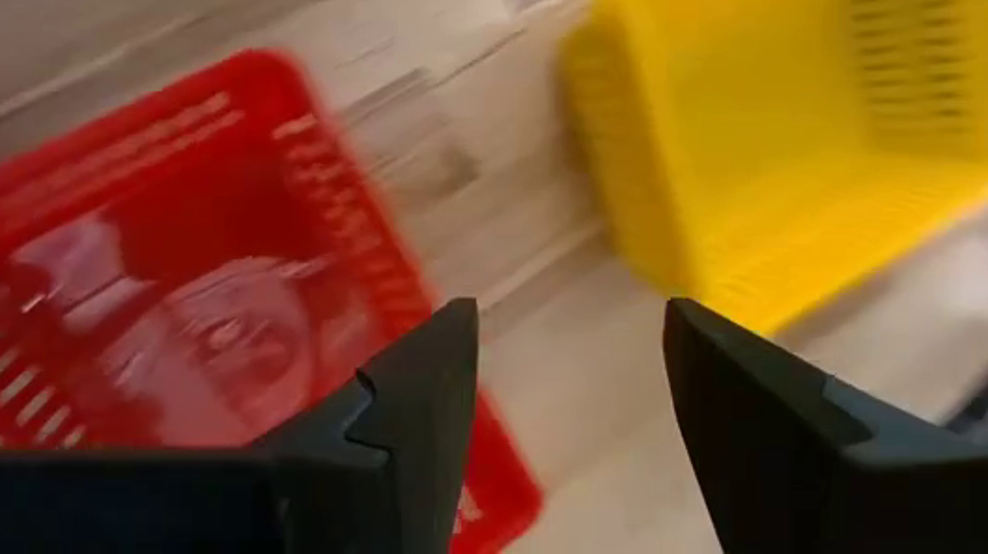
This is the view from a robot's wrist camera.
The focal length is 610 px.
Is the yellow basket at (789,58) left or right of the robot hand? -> The yellow basket at (789,58)? right.
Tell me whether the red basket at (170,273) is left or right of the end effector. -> The red basket at (170,273)? left.
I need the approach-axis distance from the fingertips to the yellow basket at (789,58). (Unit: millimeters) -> Looks like 182 millimeters.
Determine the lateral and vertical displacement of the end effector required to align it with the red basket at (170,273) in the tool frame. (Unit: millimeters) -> Move the gripper 118 millimeters left and 22 millimeters down.
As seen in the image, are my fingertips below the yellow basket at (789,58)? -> Yes.
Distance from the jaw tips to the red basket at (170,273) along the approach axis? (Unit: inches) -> Estimated 2.8 inches.
